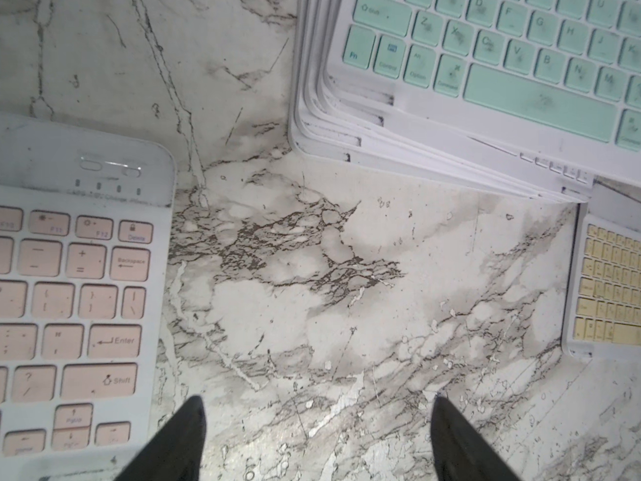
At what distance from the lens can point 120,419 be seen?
15.6cm

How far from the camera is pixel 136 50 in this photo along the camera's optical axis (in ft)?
0.48

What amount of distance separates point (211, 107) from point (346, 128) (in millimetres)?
74

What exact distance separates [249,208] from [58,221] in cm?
8.5

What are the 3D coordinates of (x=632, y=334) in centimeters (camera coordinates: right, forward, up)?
(32.3, 35.6, -9.0)

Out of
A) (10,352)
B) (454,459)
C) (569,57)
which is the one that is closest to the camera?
(454,459)

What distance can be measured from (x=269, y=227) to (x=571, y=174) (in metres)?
0.23

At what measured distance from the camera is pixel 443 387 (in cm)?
24.8

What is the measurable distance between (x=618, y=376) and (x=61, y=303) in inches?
18.82

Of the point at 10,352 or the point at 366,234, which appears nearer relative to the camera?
the point at 10,352

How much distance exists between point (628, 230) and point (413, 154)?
288mm

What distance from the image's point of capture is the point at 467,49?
16.3 cm

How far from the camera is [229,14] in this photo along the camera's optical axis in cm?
16.4

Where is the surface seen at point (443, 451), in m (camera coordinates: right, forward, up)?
(0.028, 0.079, -0.046)

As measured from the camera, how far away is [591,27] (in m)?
0.17

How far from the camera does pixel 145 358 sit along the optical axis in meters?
0.16

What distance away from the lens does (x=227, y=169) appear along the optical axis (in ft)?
0.56

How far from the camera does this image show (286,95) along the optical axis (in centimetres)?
18.2

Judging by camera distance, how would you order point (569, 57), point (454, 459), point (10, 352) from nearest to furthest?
point (454, 459), point (10, 352), point (569, 57)

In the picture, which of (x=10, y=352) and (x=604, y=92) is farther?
(x=604, y=92)

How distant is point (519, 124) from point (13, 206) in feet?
0.77

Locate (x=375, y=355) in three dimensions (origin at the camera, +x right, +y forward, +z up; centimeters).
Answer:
(3.5, 22.0, -7.0)

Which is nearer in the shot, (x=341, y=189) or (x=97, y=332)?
(x=97, y=332)
